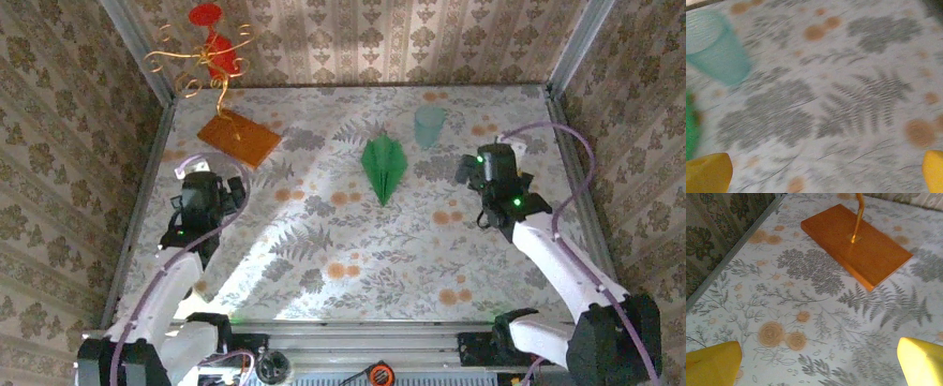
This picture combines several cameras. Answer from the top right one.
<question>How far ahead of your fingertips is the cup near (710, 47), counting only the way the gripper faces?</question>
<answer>16.1 centimetres</answer>
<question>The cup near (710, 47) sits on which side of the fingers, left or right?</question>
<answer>left</answer>
